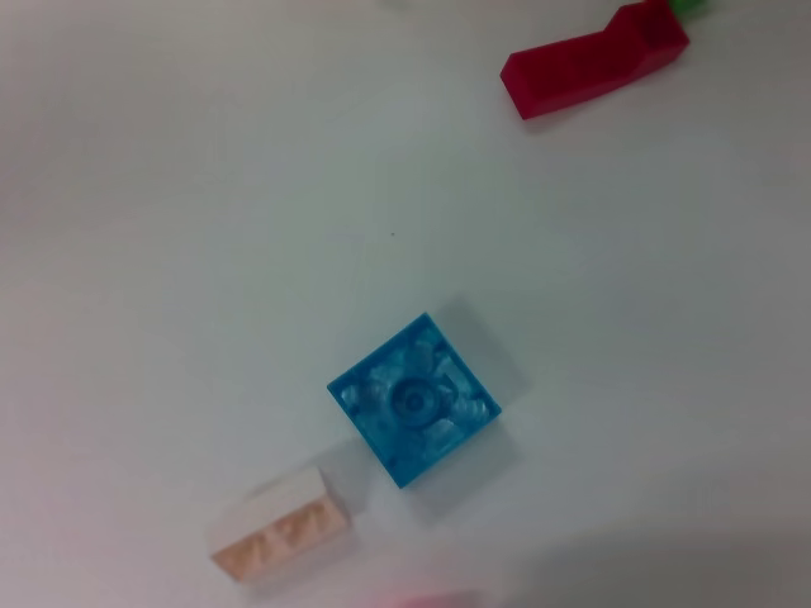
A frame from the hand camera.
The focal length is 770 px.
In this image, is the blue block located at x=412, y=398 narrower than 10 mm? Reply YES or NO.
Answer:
NO.
